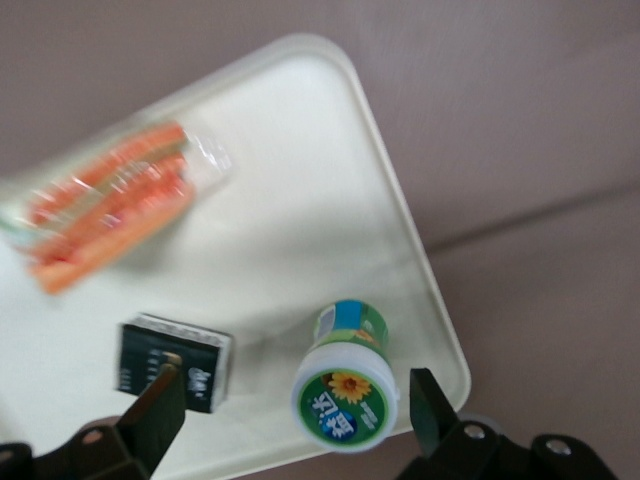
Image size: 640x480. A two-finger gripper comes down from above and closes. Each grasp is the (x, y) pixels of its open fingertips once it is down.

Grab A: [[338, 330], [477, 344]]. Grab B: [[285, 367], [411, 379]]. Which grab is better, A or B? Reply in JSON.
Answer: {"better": "B", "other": "finger_hits_object"}

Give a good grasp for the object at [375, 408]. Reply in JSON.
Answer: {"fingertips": [[282, 365], [413, 382]]}

